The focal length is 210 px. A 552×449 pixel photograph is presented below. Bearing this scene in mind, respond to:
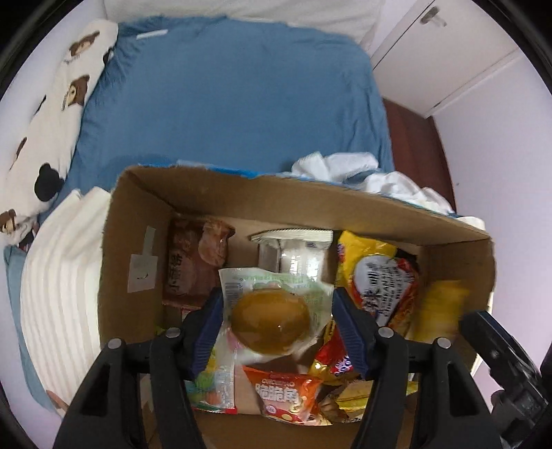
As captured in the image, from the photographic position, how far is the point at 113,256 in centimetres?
10.0

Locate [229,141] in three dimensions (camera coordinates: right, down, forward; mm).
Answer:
(-133, -260, 551)

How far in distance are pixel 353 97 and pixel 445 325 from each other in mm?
807

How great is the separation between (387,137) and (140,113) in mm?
880

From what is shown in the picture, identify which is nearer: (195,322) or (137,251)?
(195,322)

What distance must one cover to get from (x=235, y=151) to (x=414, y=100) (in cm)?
176.5

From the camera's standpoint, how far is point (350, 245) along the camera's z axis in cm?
19.6

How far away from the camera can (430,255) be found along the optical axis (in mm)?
221

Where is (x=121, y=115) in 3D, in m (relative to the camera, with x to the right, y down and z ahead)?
(-0.521, -0.397, 0.481)

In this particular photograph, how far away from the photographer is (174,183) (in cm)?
11.7

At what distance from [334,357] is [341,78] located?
925mm

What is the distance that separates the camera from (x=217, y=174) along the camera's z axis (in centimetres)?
10.2

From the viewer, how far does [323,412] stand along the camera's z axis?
17.8cm

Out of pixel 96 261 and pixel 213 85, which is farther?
pixel 213 85

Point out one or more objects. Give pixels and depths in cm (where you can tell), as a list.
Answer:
- open cardboard box [136, 249]: 12.6 cm
- orange packet [284, 397]: 14.8 cm
- blue bed [224, 96]: 56.3 cm
- round brown bun [270, 321]
- brown packet [193, 262]: 17.7 cm

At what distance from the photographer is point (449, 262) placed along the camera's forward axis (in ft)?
0.62

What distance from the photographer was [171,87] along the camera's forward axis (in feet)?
1.73

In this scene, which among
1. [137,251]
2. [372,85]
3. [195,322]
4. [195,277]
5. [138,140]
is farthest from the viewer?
[372,85]
